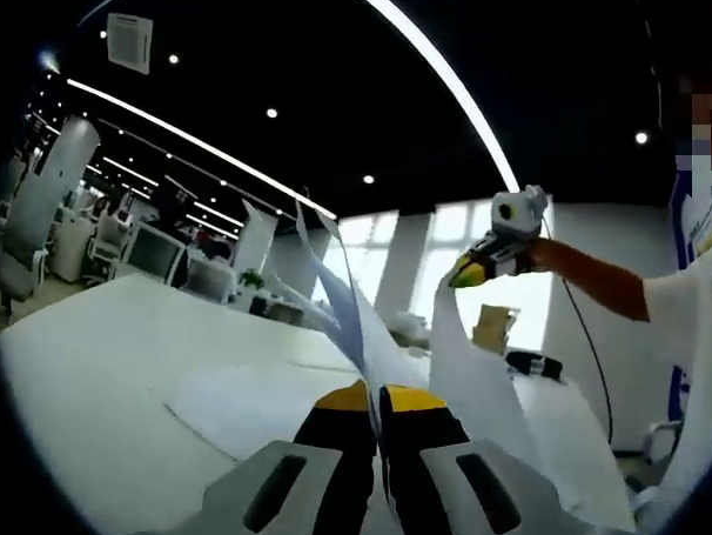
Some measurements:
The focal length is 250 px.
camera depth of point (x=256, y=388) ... 0.27 meters
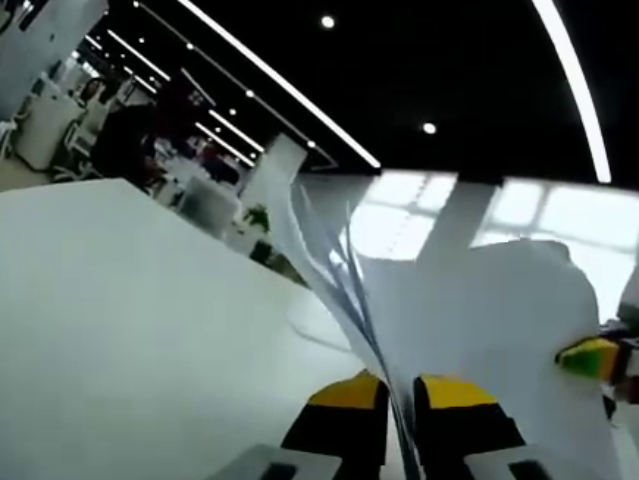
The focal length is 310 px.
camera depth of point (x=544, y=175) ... 2.64 meters
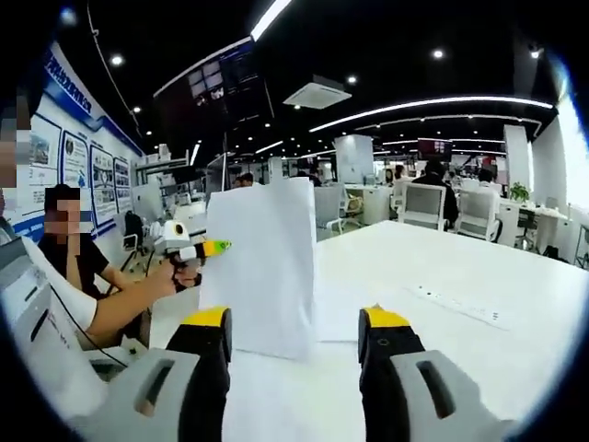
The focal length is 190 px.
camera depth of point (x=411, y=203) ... 1.64 meters
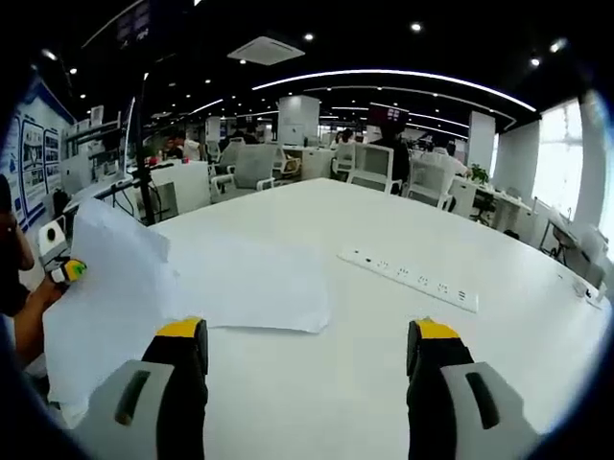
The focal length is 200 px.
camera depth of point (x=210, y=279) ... 0.30 meters
